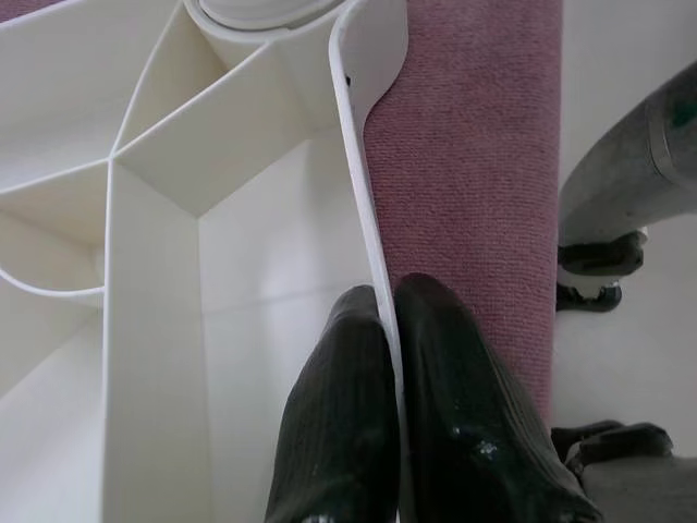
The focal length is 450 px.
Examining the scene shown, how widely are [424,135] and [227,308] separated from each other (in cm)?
8.2

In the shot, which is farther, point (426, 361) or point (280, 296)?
point (280, 296)

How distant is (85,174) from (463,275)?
0.12 metres

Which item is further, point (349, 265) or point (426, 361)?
point (349, 265)

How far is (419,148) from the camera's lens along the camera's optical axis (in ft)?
0.45

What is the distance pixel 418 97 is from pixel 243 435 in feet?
0.38

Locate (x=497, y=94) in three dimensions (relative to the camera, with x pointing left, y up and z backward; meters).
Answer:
(-0.044, 0.051, -0.135)

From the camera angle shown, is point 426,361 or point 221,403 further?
point 221,403

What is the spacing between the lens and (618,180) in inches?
14.51

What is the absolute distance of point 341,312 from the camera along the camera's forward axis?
3.00 inches

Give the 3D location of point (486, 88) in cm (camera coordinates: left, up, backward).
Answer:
(-4.1, 5.3, -13.6)

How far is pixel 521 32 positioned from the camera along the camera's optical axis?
0.457 ft

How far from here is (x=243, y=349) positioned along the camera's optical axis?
0.440 ft

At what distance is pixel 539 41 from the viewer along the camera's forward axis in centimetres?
13.7

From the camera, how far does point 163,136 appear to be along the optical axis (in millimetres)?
128

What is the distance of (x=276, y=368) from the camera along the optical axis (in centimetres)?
12.9

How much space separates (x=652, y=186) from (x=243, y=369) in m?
0.35

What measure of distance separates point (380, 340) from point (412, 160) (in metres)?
0.08

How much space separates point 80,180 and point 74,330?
0.06 metres

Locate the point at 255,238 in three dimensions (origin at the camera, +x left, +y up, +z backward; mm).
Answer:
(32, 7, -145)

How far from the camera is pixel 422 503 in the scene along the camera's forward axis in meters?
0.07
